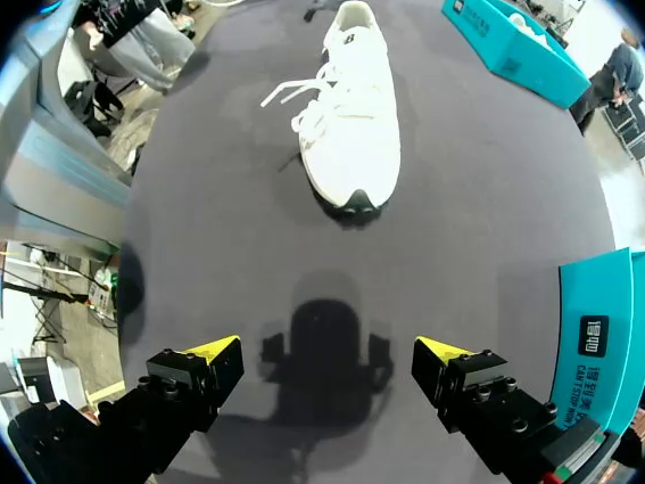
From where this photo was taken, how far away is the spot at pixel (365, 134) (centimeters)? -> Approximately 19.5 centimeters.
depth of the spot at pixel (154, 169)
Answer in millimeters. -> Approximately 277 millimeters.
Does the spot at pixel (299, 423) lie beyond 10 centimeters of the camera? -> Yep.
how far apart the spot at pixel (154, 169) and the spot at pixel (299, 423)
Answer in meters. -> Approximately 0.382 meters.
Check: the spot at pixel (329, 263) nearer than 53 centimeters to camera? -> Yep.
